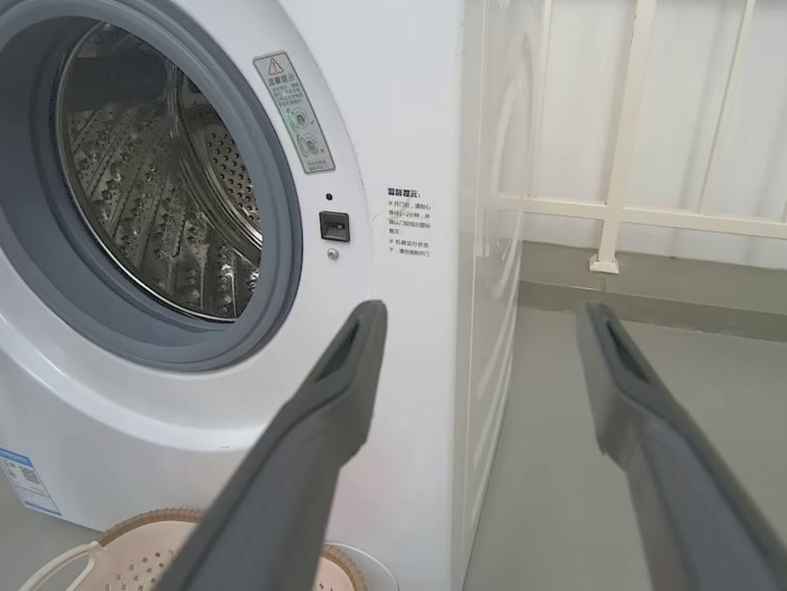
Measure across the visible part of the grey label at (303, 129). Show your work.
Actual size ~ 8.2 cm
Opposite edges: (269, 55), (323, 171)
Apparent size = sqrt((323 - 269)**2 + (171 - 55)**2) = 128 px
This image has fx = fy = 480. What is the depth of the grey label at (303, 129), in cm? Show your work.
Distance from the camera = focal length * actual size / apparent size = 480 * 8.2 / 128 = 30.7 cm
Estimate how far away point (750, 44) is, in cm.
101.5
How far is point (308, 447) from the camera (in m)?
0.069
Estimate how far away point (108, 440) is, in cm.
48.4
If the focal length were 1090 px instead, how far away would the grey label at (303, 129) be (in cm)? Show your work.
Distance from the camera = focal length * actual size / apparent size = 1090 * 8.2 / 128 = 69.8 cm
